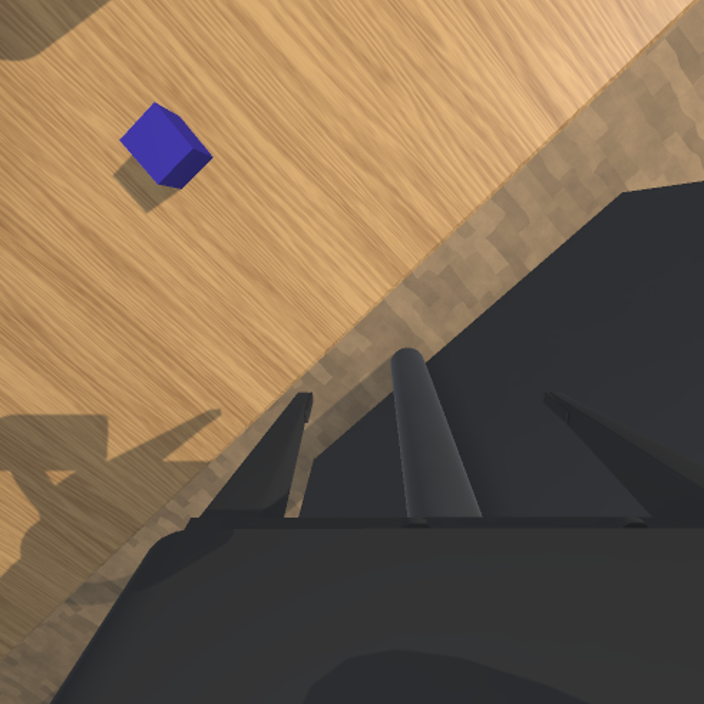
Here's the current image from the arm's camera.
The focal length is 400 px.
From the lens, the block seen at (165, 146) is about 177 millimetres away.
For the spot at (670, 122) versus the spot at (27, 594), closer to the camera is the spot at (27, 594).
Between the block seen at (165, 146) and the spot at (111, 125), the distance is 46 millimetres.
